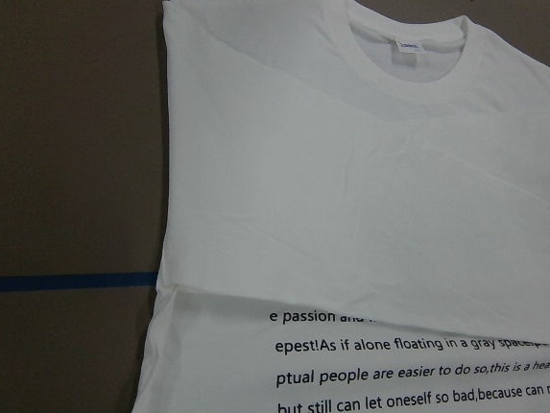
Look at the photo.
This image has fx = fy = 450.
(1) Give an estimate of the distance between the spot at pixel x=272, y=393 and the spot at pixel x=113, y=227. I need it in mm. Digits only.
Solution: 166
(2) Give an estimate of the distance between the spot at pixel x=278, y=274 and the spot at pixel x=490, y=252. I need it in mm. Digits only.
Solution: 209
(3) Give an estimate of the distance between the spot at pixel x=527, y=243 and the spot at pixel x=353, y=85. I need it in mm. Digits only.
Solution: 229
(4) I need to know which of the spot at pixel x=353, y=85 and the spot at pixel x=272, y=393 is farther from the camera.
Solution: spot at pixel x=353, y=85
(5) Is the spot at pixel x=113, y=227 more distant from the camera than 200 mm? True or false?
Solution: True
